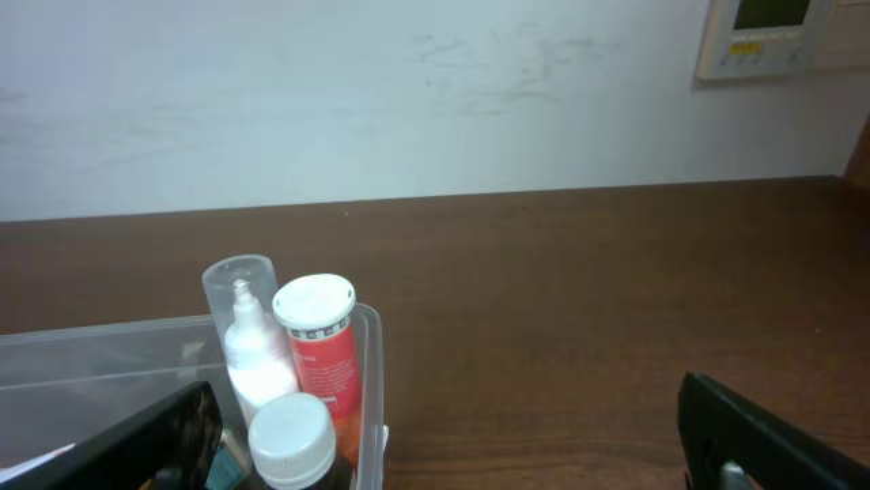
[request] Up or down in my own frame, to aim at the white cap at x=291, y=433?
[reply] Down
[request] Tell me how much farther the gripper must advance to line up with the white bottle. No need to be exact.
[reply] About 4 inches
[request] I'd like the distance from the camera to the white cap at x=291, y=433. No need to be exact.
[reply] About 6 inches
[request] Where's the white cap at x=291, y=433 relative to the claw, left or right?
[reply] Left
